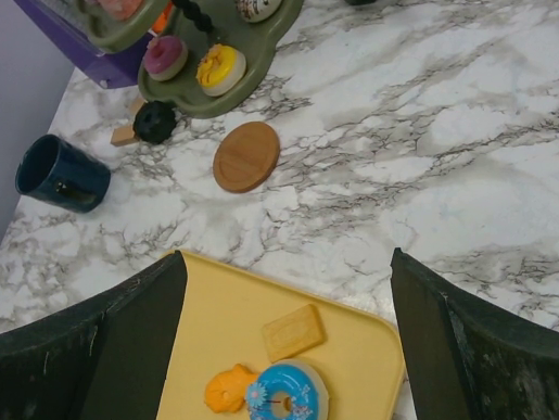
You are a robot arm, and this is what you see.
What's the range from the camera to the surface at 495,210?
336 mm
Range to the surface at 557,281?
296 mm
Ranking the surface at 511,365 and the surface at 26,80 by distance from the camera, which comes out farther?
The surface at 26,80
